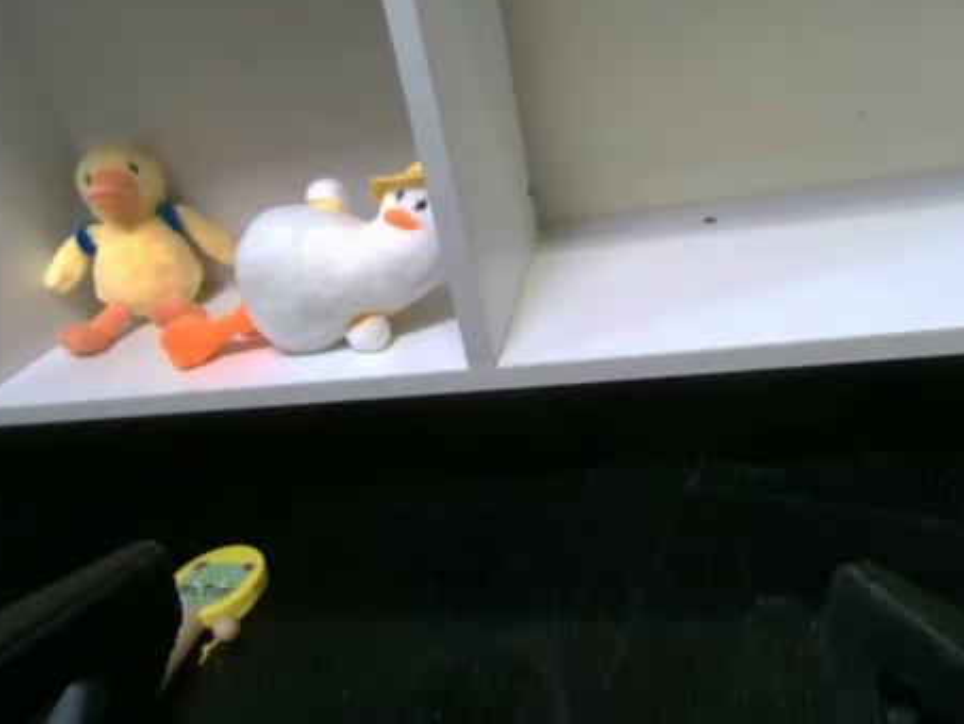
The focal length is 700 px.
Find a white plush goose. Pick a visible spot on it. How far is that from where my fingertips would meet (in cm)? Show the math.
Where the fingertips would meet: pixel (511, 561), depth ≈ 9.9 cm
White plush goose: pixel (333, 275), depth ≈ 34.1 cm
Forward = object depth - fingertip depth = 34.1 - 9.9 = 24.2 cm
Right of the fingertips ≈ -8.6 cm
Down from the fingertips ≈ -6.5 cm
Distance = sqrt(forward^2 + right^2 + down^2) = sqrt(24.2^2 + (-8.6)^2 + (-6.5)^2) = 26.5 cm
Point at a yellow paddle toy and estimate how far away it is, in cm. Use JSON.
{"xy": [218, 588], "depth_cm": 33.4}
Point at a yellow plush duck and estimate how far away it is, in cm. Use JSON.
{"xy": [137, 252], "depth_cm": 43.8}
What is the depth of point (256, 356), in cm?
37.7
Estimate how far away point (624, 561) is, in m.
0.32
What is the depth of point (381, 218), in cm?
34.4
